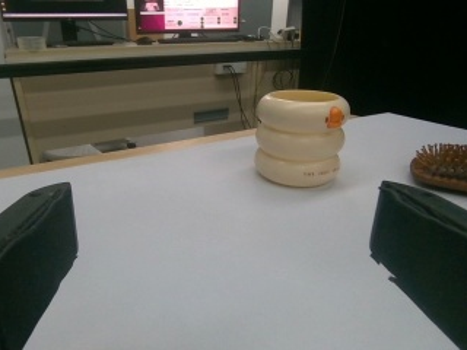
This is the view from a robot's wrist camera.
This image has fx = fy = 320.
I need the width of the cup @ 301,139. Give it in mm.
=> ~98 mm.
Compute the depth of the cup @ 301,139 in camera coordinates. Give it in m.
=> ~0.35 m.
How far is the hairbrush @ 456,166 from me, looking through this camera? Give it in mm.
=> ~355 mm.
